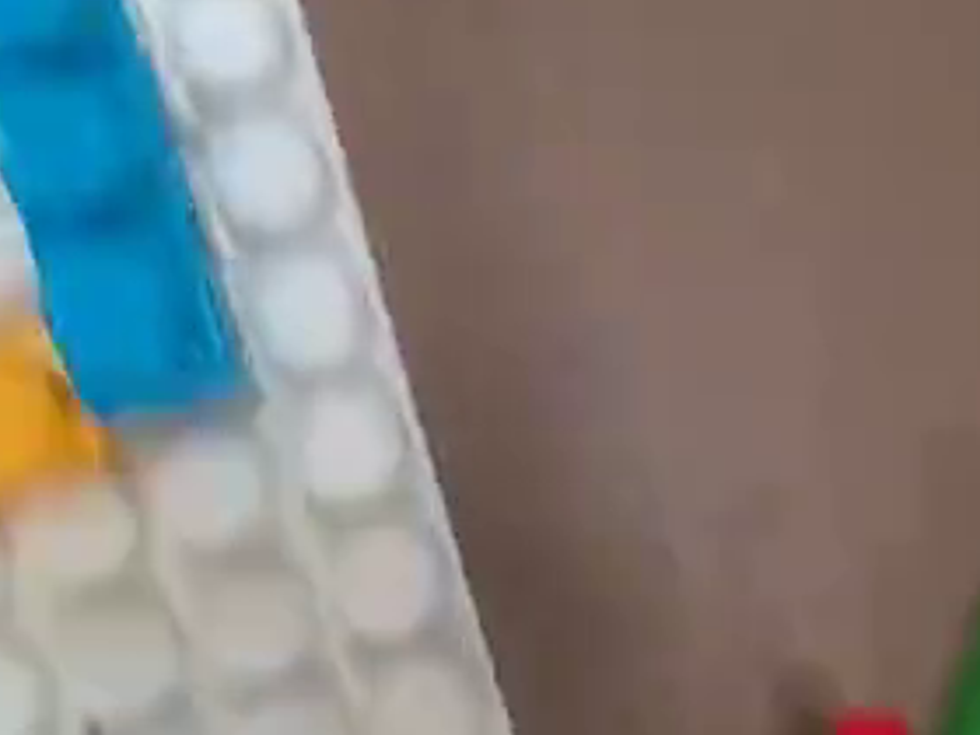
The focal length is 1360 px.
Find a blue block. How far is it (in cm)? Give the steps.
Location: (85, 131)
Edges: (9, 190), (173, 139)
Size in the image = sqrt((173 - 9)^2 + (190 - 139)^2) = 172 px
True size: about 3.1 cm
Depth = focal length * true size / size in the image = 1360 * 3.1 / 172 = 24.5 cm
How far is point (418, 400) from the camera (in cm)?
34.0
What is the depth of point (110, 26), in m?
0.252
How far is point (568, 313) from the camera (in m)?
0.342
